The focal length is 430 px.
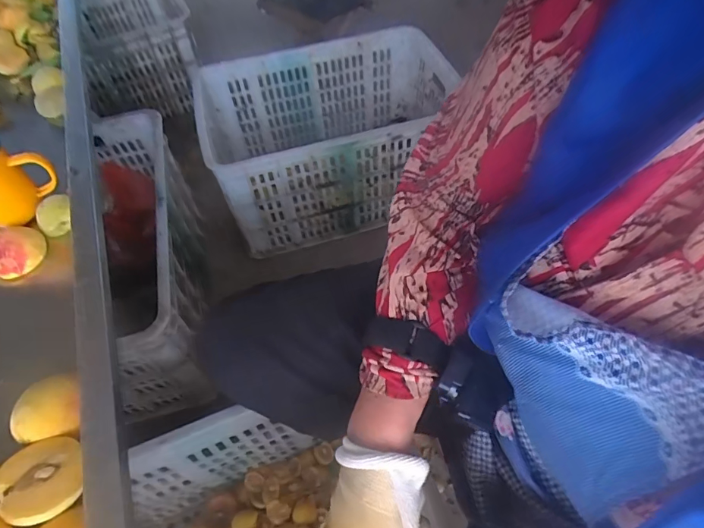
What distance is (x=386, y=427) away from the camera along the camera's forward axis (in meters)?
0.29

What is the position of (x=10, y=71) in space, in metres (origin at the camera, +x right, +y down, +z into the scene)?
(-0.588, -0.331, 0.747)

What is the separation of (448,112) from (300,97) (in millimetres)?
872

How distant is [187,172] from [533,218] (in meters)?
1.12

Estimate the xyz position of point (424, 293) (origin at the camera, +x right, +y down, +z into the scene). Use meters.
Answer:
(0.052, 0.021, 0.312)

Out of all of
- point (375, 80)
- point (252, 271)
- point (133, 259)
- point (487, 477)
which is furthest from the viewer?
point (375, 80)

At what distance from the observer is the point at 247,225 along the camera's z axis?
3.011 feet

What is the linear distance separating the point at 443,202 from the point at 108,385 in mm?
305

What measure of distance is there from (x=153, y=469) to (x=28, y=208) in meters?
0.35

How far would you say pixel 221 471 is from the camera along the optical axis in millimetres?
619

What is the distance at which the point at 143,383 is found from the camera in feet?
2.34

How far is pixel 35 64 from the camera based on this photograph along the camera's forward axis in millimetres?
743

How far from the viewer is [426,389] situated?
31.0 centimetres

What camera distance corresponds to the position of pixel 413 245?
321mm

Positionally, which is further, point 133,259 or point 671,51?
point 133,259

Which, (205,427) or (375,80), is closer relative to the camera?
(205,427)

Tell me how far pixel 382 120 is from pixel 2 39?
32.54 inches

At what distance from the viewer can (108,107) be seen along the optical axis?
121.4 cm

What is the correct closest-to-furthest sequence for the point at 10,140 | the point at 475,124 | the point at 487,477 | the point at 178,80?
the point at 475,124
the point at 487,477
the point at 10,140
the point at 178,80

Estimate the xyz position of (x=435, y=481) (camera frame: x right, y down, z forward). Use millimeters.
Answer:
(134, 350, 700)

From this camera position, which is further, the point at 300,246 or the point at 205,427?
the point at 300,246

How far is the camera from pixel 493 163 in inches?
10.62

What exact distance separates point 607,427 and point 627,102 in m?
0.14
